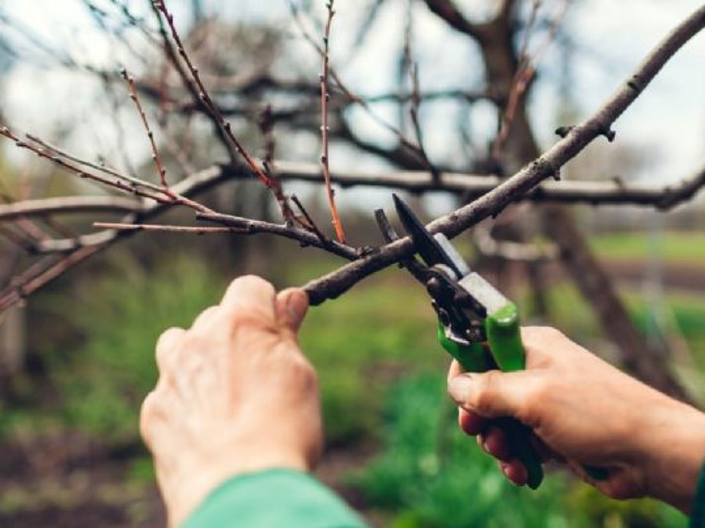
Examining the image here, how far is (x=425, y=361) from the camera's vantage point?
1002cm

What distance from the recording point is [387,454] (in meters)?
5.92

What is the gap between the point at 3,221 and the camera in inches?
78.7

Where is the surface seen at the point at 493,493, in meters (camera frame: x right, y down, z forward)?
(0.88, 1.42, 4.36)

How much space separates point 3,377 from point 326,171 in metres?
3.87

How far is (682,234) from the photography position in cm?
2733

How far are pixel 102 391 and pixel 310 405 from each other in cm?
702

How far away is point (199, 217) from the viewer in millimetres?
1132

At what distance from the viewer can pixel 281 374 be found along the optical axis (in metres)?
0.95

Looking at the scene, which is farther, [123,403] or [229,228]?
[123,403]

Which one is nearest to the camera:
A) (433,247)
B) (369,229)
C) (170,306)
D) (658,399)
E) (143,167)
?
(658,399)

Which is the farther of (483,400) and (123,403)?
(123,403)

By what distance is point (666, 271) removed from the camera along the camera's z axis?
23.5m

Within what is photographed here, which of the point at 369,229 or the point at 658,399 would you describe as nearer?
the point at 658,399

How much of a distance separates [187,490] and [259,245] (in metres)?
11.0

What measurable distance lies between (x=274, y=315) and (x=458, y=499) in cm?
359

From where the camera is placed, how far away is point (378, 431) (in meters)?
6.98

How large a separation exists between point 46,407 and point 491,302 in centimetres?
794

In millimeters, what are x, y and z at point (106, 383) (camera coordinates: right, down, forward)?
(-2594, 1265, 7594)

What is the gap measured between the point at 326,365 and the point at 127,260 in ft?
9.82

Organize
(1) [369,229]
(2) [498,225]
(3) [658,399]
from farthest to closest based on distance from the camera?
(1) [369,229], (2) [498,225], (3) [658,399]

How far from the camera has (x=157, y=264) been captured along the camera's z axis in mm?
9082

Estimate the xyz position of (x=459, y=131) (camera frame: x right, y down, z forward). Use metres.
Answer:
(0.41, -0.51, 2.71)
